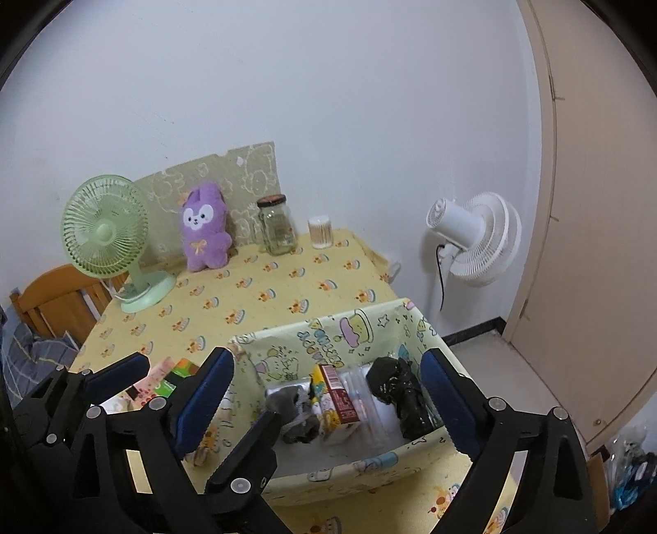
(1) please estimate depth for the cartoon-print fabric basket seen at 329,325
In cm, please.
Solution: 25 centimeters
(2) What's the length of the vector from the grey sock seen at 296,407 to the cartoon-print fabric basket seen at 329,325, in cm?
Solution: 9 centimeters
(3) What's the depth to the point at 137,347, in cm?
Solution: 37 centimeters
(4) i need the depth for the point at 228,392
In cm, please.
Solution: 18 centimeters
